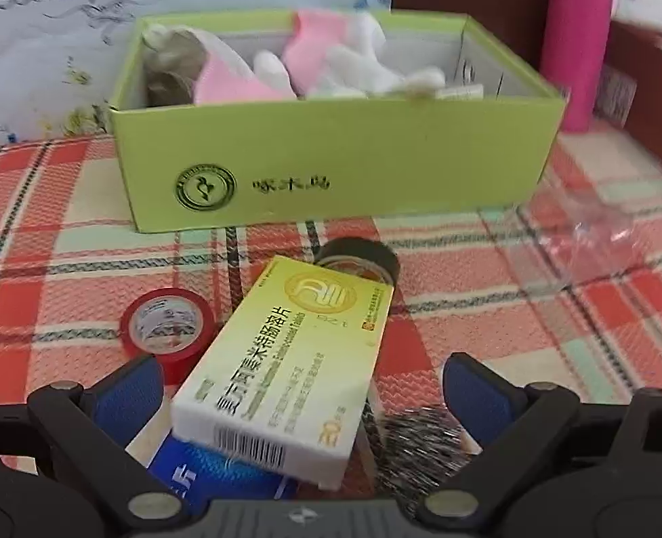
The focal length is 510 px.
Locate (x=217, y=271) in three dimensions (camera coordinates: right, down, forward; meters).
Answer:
(-0.064, 0.002, 0.282)

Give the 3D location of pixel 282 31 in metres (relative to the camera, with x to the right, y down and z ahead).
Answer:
(-0.038, -0.190, 0.370)

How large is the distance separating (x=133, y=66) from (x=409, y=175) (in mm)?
189

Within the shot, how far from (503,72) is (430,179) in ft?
0.399

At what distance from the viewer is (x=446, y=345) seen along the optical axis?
0.261 m

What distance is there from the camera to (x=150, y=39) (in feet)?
1.032

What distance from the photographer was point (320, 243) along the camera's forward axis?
0.306m

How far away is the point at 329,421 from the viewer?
17.6cm

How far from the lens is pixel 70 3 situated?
31.7 cm

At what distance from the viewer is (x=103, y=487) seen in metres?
0.063

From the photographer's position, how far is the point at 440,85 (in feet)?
0.860

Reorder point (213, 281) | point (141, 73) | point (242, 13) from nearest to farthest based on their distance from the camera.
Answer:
point (213, 281), point (141, 73), point (242, 13)

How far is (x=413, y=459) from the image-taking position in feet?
0.568

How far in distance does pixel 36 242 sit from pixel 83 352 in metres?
0.099

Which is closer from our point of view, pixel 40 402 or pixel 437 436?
pixel 40 402

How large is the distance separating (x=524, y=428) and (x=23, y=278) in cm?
28.1

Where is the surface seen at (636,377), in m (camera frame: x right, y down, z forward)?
(0.179, 0.066, 0.252)

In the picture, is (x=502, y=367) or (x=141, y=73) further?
(x=141, y=73)

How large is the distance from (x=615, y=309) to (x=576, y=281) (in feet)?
0.110

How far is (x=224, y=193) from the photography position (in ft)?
0.949

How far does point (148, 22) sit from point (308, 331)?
284 mm

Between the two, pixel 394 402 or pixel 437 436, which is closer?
pixel 437 436

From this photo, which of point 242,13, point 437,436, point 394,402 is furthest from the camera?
point 242,13
